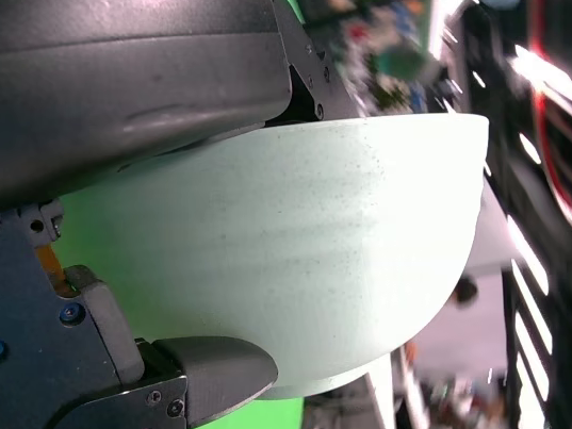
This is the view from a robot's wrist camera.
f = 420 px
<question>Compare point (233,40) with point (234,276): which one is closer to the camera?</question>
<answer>point (233,40)</answer>
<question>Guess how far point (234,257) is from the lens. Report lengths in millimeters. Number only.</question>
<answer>88</answer>
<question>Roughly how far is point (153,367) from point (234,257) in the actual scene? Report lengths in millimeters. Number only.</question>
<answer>26</answer>
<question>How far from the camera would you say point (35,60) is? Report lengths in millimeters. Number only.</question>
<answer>46</answer>
